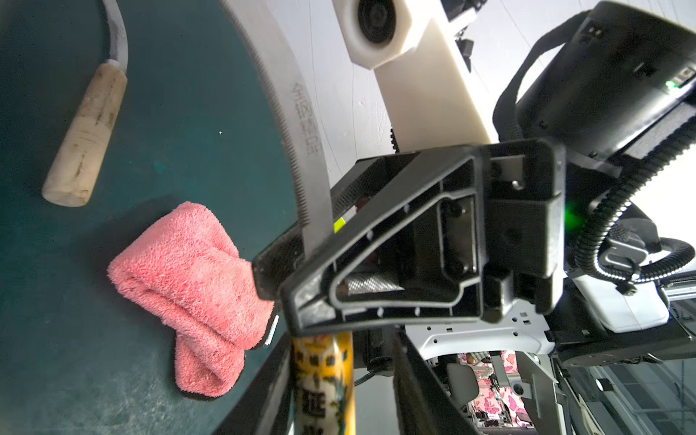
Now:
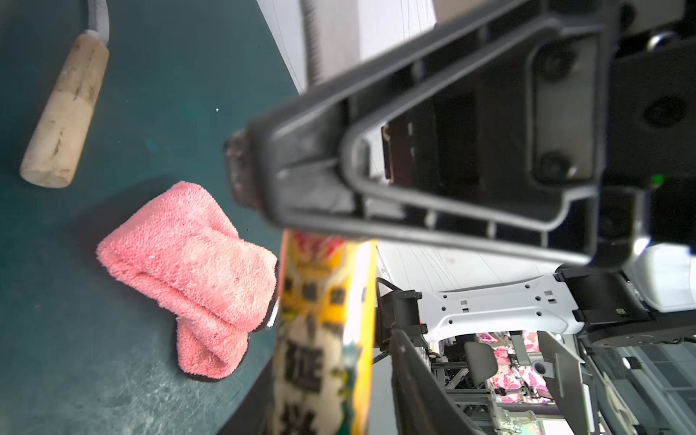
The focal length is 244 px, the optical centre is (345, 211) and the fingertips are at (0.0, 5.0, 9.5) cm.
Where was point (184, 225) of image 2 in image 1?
[192, 245]
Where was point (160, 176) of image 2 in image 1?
[166, 195]
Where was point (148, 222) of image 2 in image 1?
[158, 241]
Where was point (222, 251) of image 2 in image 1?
[226, 271]
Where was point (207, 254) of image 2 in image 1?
[212, 273]
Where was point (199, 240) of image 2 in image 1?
[205, 260]
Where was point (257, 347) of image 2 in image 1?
[249, 366]
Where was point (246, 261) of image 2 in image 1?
[247, 280]
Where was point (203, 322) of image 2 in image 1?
[204, 339]
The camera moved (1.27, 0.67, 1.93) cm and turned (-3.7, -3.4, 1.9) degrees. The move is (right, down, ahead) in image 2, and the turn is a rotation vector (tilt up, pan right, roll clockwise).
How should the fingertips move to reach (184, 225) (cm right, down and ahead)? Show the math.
Match in image 1: (192, 245)
Lens distortion: small
With the camera's turn undone = (192, 245) rotated by (3.7, 3.4, -1.9) degrees = (213, 233)
Disparity in x = 213 - 184 = 29 px
Pixels from centre = 213 - 345 = -132 px
Depth = (focal length × move right - pixels from centre × move ahead) / disparity = (244 × 1.27 - (-132) × 1.93) / 29 = (309.88 - (-254.76)) / 29 = 564.64 / 29 = 19.5 cm
Right of the camera = (x - centre x) × depth / focal length = (184 - 345) × 19.5 / 244 = -12.9 cm
Down from the camera = (y - centre y) × depth / focal length = (225 - 211) × 19.5 / 244 = 1.1 cm
Offset = (right, down, depth) - fingertips = (-12.9, 1.1, 19.5) - (0.0, 5.0, 9.5) = (-12.9, -3.9, 10.0) cm
If I closed now, would that point be between the fingertips? no
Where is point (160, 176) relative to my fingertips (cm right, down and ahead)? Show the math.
Match in image 1: (166, 195)
Lens distortion: small
With the camera's turn undone = (166, 195) rotated by (3.7, 3.4, -1.9) degrees = (186, 186)
Disparity in x = 186 - 160 = 26 px
Pixels from centre = 186 - 345 = -159 px
Depth = (focal length × move right - pixels from centre × move ahead) / disparity = (244 × 1.27 - (-159) × 1.93) / 26 = (309.88 - (-306.87)) / 26 = 616.75 / 26 = 23.7 cm
Right of the camera ≈ -18.1 cm
Down from the camera ≈ -3.2 cm
Offset = (right, down, depth) - fingertips = (-18.1, -3.2, 23.7) - (0.0, 5.0, 9.5) = (-18.1, -8.2, 14.2) cm
If I closed now, would that point be between the fingertips? no
